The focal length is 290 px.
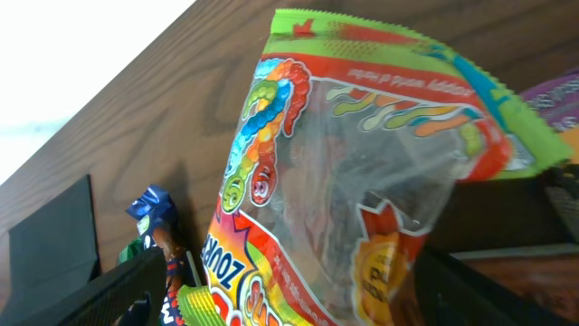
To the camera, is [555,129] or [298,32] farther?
[298,32]

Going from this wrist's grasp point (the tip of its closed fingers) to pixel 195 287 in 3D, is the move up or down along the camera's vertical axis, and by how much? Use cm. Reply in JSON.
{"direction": "down", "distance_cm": 3.2}

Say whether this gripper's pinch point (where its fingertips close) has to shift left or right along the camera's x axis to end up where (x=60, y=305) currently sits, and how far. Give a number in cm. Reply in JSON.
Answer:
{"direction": "left", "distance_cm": 4.7}

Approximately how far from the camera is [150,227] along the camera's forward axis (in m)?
0.183

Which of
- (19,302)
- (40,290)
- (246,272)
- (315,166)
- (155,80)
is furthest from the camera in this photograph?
(19,302)

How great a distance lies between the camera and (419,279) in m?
0.087

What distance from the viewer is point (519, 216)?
0.105 metres

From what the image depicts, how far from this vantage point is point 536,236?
102 millimetres

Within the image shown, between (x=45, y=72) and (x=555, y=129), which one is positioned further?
(x=45, y=72)

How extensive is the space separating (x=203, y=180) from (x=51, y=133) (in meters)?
0.265

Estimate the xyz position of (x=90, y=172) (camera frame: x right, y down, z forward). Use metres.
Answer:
(-0.185, 0.010, 0.275)

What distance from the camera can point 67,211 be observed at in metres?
0.293

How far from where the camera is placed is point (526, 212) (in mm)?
104

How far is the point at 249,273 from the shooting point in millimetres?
121

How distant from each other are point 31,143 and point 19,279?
16.0 centimetres

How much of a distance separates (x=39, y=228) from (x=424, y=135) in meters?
0.408

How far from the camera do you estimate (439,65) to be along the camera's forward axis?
8.5cm

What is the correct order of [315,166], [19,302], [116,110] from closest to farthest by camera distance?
[315,166]
[116,110]
[19,302]

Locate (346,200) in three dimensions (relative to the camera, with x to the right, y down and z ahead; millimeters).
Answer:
(18, 11, 86)

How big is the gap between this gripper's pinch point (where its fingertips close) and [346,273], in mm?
22

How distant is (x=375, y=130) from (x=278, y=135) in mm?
47

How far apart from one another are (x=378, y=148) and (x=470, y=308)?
0.044m

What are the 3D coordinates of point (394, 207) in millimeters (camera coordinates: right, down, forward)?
(27, 12, 74)

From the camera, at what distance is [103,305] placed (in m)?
0.064

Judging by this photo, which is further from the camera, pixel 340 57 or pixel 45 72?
pixel 45 72

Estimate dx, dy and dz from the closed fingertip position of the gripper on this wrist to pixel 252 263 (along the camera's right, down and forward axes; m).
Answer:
(-0.014, 0.007, 0.026)

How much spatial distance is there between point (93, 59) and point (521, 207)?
1.056ft
